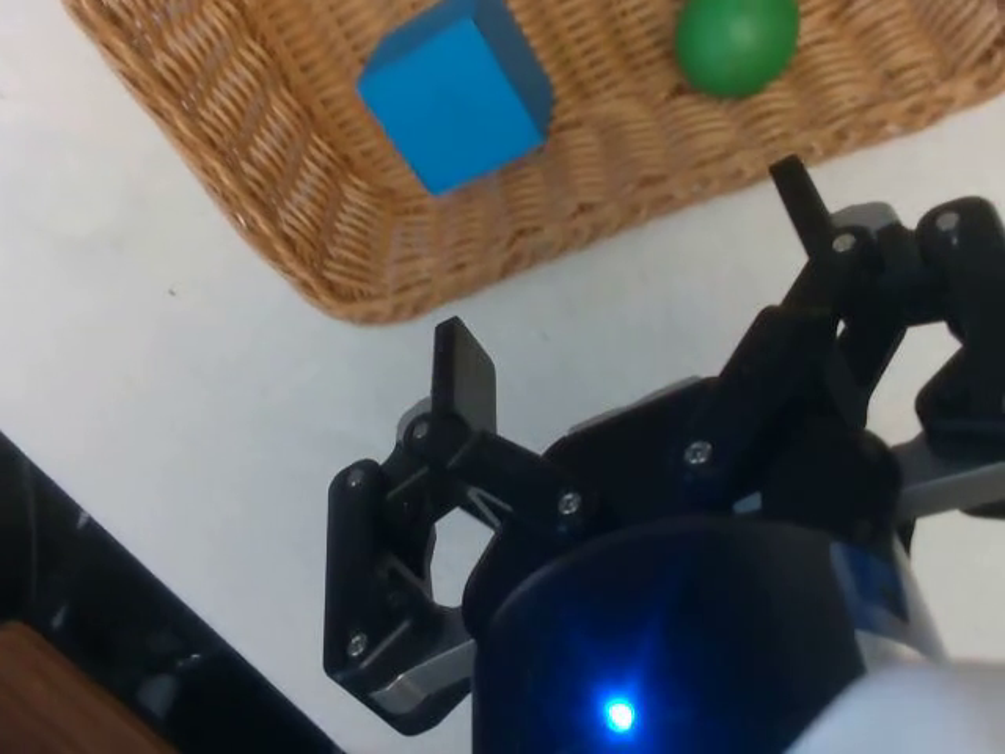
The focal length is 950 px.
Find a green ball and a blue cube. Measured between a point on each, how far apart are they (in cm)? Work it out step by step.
Green ball: pixel (735, 41), depth ≈ 32.1 cm
Blue cube: pixel (457, 95), depth ≈ 33.1 cm
Difference in the image plane ≈ 9.4 cm
Depth difference = 33.1 - 32.1 = 1.0 cm
Total distance = √(difference in the image plane² + depth difference²) = √(9.4² + 1.0²) = 9.5 cm
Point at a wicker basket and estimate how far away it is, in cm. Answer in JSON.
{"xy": [283, 172], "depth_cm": 39.0}
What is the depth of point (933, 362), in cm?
44.9
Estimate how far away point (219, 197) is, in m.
0.375
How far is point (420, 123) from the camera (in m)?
0.339
